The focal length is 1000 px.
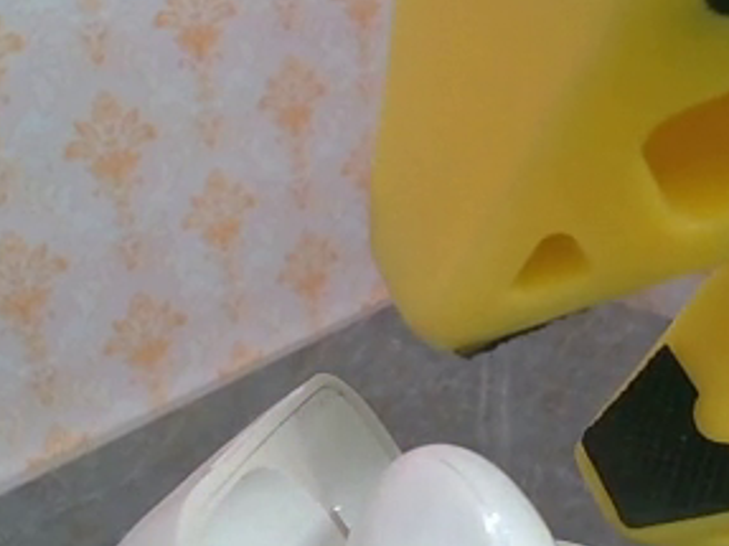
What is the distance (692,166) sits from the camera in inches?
2.43

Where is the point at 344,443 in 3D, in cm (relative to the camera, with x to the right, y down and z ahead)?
(-0.2, 1.6, 9.1)

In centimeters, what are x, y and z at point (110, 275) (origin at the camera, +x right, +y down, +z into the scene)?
(-15.2, 0.3, 63.3)

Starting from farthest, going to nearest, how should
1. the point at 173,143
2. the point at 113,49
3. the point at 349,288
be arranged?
the point at 349,288 → the point at 173,143 → the point at 113,49

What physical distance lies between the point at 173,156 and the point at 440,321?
59.2 cm

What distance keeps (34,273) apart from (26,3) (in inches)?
5.71

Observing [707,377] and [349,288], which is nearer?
[707,377]

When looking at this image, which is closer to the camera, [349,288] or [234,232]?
[234,232]

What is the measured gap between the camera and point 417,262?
74 mm

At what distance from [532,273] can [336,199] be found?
69.2 cm

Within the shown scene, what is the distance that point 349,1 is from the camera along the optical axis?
2.364ft

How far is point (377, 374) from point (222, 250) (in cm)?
13.3

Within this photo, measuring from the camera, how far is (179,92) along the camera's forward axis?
0.639m

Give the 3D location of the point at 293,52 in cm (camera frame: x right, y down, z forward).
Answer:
(-4.5, -14.7, 69.8)

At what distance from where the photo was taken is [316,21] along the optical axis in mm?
704

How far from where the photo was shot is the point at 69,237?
60.8 centimetres

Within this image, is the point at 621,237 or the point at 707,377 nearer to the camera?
the point at 621,237

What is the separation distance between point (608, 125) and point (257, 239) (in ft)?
2.169

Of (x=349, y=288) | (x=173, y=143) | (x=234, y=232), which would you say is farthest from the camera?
(x=349, y=288)

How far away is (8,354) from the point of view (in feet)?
1.953

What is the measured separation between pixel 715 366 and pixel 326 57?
634 millimetres

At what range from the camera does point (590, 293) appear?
2.69 inches

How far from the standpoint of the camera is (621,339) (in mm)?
701
